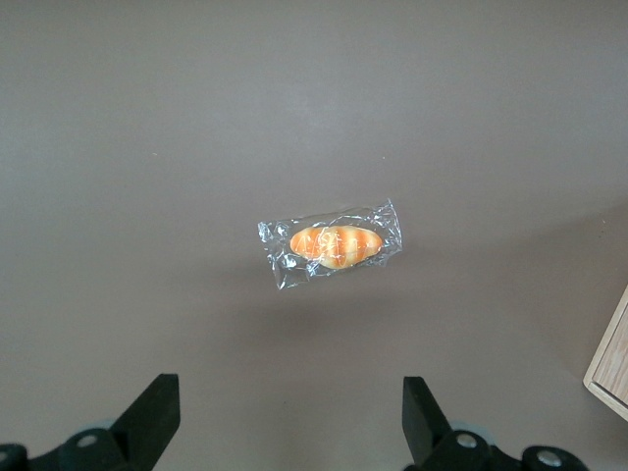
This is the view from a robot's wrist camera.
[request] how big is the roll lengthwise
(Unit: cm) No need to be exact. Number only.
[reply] 13
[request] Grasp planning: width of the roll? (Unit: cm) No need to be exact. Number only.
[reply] 6
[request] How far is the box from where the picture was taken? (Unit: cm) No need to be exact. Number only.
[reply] 57
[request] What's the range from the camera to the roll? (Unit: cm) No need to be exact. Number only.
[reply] 53
